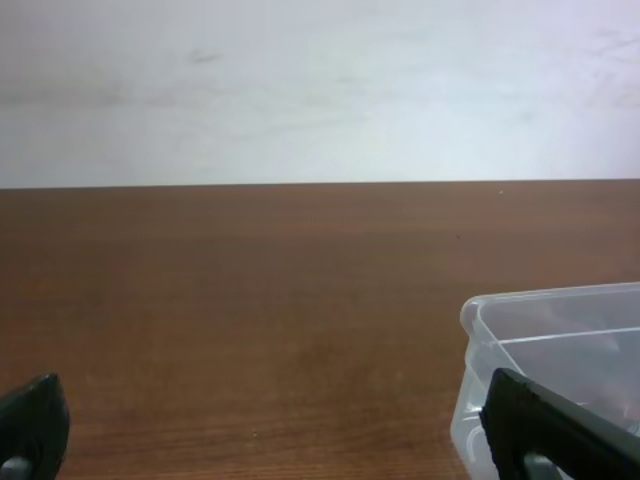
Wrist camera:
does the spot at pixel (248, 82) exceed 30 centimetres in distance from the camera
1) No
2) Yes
2) Yes
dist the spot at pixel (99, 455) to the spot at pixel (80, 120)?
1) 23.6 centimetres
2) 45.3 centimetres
2) 45.3 centimetres
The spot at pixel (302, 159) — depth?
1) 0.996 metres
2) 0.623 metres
2) 0.623 metres
